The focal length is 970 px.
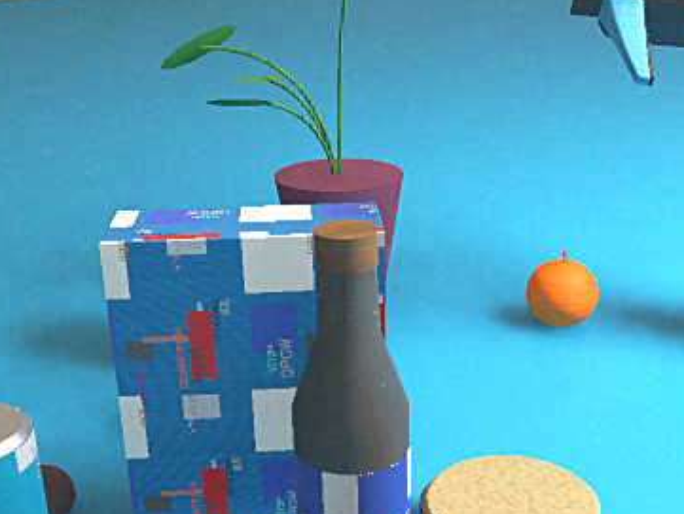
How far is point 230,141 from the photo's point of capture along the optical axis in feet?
5.514

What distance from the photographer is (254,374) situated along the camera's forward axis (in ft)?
1.872

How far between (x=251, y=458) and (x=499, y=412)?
24.5 cm

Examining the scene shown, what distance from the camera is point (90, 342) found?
2.975ft

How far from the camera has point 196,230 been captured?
21.87 inches

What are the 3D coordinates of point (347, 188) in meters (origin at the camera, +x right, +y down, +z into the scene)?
(0.006, -0.066, 0.940)

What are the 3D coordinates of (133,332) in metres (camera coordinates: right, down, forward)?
(-0.119, 0.043, 0.558)

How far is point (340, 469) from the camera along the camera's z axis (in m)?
0.469

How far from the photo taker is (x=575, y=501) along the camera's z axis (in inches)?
16.06

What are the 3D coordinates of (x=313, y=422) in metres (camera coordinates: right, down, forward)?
(-0.014, 0.080, 0.467)

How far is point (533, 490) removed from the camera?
0.417 m

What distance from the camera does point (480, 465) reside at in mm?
437

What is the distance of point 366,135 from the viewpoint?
169.8 centimetres
